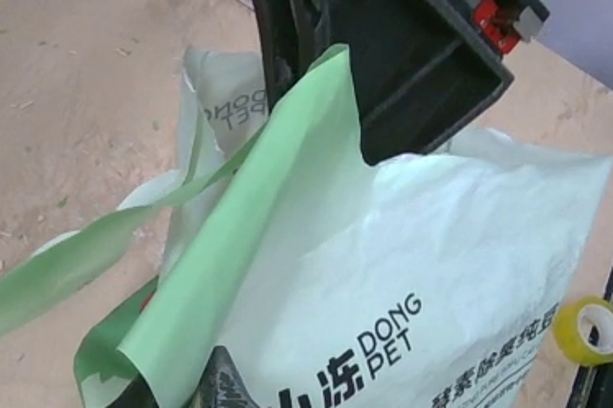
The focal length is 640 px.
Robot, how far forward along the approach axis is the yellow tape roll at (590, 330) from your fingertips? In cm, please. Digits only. 18.4
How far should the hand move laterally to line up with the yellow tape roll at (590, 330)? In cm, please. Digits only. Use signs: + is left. -27.3
